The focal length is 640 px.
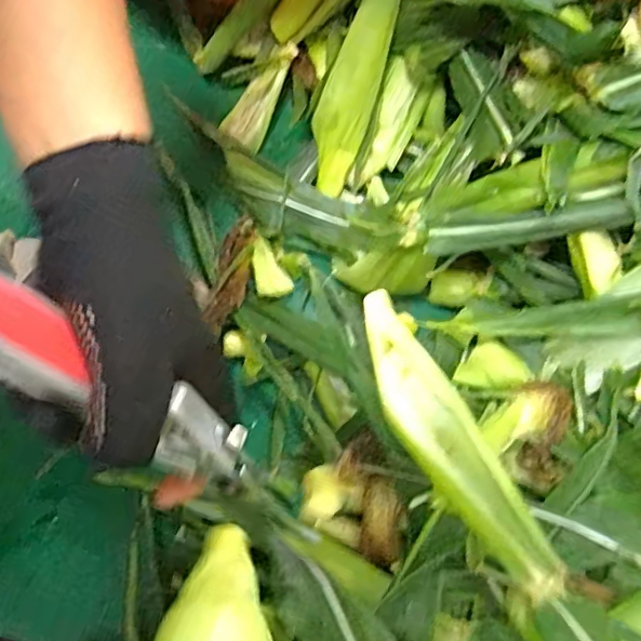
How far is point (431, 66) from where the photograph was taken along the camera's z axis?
1.571 feet

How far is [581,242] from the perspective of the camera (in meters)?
0.390

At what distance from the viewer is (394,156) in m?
0.502

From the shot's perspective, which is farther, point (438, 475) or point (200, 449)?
point (438, 475)

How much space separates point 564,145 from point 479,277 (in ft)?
0.349

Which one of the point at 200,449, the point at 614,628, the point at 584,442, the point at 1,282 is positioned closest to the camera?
the point at 1,282

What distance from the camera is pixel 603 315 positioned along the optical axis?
380 mm

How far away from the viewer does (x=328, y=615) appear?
0.358 metres

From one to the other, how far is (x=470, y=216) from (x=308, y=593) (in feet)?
0.815

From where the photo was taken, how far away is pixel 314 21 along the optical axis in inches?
19.70

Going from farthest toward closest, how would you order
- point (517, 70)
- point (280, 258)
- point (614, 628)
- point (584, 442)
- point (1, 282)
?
point (280, 258)
point (517, 70)
point (584, 442)
point (614, 628)
point (1, 282)

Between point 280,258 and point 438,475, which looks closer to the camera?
point 438,475

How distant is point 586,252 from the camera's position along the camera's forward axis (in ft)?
1.283

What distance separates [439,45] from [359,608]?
1.257 feet

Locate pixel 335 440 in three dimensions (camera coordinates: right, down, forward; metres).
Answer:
(0.010, 0.082, 0.438)

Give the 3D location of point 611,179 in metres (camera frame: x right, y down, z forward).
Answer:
(0.176, -0.085, 0.385)

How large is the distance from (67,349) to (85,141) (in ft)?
0.268

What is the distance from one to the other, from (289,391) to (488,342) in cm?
13.9

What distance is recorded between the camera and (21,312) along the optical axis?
24.0 cm

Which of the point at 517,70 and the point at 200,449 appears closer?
the point at 200,449

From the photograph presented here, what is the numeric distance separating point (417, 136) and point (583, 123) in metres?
0.137

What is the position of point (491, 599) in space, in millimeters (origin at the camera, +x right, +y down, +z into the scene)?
(102, 166, 379)

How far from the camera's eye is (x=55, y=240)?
0.861 ft
